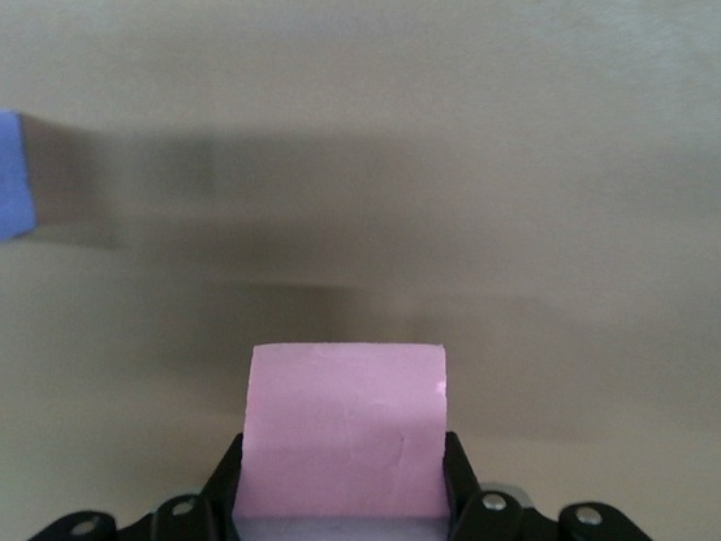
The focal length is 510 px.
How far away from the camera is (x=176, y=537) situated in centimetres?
10.3

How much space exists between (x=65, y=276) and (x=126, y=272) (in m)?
0.039

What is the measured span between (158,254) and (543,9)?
222 mm

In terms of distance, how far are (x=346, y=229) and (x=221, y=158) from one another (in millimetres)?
71

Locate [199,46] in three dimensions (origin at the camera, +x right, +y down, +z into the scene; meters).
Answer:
(-0.074, -0.104, 0.234)

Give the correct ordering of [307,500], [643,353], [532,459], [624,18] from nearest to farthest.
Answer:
[307,500], [624,18], [643,353], [532,459]

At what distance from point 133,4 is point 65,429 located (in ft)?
0.850

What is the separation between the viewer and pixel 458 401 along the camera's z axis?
10.78 inches

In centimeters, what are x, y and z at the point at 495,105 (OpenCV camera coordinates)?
(6.0, -7.3, 22.0)

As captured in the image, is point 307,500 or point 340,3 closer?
point 307,500

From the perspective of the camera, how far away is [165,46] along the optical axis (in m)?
0.237

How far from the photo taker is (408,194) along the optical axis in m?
0.240

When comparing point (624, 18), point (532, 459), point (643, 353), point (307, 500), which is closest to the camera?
point (307, 500)

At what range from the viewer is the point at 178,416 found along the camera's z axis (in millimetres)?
312

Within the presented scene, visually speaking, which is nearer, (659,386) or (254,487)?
(254,487)

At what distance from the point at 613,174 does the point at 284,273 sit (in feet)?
0.545

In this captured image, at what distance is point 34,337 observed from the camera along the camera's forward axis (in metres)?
0.309

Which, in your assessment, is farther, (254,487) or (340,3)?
(340,3)

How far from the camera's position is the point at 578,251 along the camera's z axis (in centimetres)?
23.5

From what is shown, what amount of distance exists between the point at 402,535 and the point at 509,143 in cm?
16.7

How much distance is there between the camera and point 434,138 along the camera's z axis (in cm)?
22.9

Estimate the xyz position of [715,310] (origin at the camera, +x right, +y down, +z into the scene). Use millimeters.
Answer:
(170, 19, 232)

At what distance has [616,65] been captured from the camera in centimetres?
20.5
